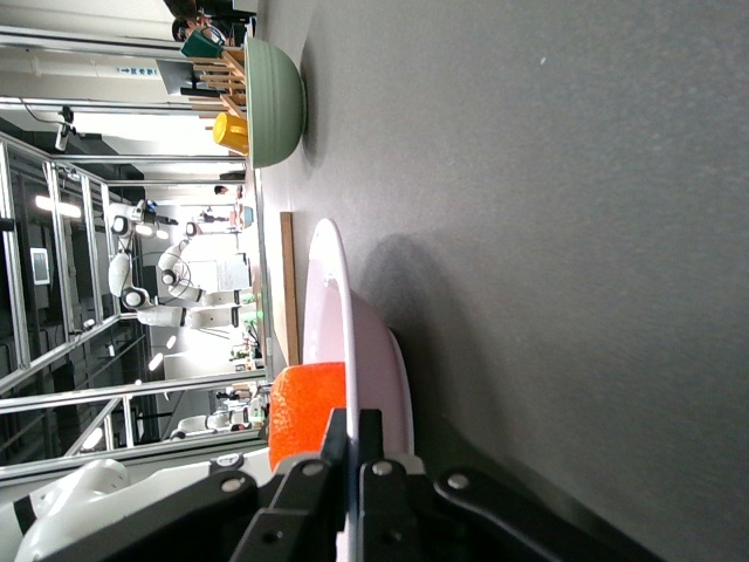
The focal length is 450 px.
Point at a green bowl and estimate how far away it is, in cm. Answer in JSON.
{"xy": [276, 100], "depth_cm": 43.4}
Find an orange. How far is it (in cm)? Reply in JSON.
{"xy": [308, 391], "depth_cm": 19.8}
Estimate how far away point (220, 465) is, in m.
0.75
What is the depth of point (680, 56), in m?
0.08
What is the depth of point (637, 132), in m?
0.09
